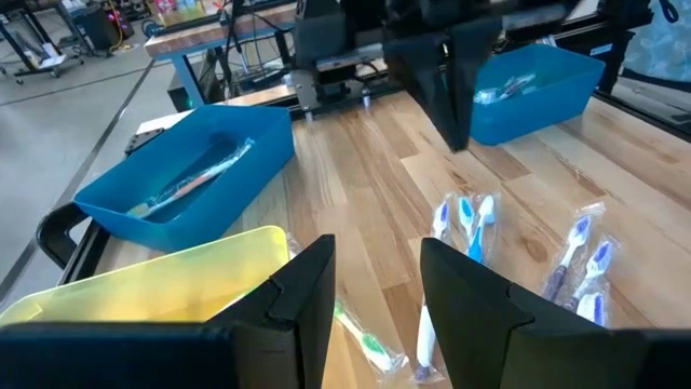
Work out how far left or right the yellow bin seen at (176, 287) is from the claw. In cm, please. Number only. Positive means left.
Answer:
18
Work out how far left or right the toothbrush seen at (579, 232) is from the claw. In cm, please. Number only. Positive means left.
Answer:
-21
How much more must the gripper move forward for its fingers to be level with the toothbrush seen at (579, 232) in cm? Number only.
Answer:
20
How far past the fingertips, in the pointing direction, is the yellow bin in cm? Number only.
Answer:
20
Which way, up or down in its own camera frame, should the end effector shift to point directly at the yellow bin?
Answer:
down
